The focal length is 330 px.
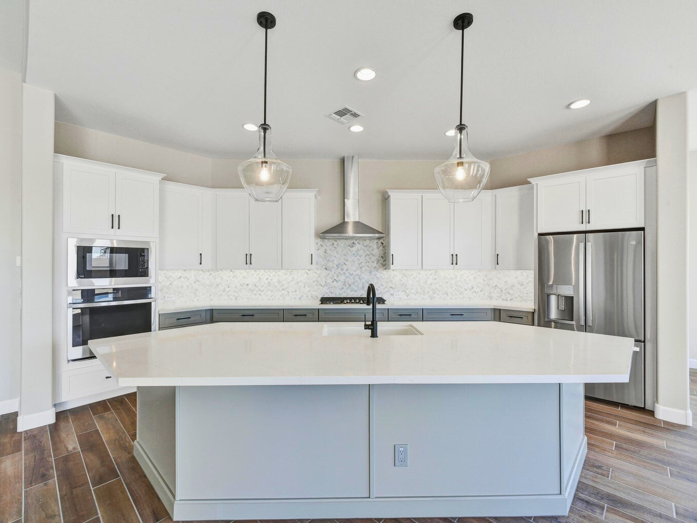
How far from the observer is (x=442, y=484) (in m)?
1.76

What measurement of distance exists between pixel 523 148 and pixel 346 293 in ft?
9.76

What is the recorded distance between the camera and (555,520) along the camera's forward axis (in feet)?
5.76

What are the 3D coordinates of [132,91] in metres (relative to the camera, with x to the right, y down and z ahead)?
(-1.82, -1.43, 2.74)

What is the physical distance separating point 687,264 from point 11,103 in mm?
6198

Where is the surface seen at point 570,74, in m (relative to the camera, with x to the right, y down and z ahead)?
(1.67, -1.42, 2.51)

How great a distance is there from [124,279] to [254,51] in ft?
8.24

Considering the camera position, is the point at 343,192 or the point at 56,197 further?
the point at 343,192

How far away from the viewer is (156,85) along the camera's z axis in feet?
8.69

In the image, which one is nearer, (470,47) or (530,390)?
(530,390)

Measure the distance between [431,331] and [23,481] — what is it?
2.81 meters

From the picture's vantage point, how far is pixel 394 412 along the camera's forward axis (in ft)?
5.72

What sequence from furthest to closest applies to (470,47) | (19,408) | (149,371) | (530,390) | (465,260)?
(465,260), (19,408), (470,47), (530,390), (149,371)

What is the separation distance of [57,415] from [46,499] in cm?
134

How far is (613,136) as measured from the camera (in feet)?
12.2

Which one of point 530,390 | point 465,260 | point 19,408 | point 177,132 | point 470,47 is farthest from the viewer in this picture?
point 465,260

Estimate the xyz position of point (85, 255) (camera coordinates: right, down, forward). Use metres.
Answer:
(-2.46, -0.05, 3.03)

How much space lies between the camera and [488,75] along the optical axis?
2516 millimetres

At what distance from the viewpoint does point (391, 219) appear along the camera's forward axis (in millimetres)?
4407

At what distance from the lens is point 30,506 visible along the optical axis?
1.82 metres

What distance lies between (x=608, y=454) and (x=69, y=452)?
3873 millimetres

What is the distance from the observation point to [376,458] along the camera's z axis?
5.72 feet

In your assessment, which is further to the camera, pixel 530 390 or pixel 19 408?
pixel 19 408
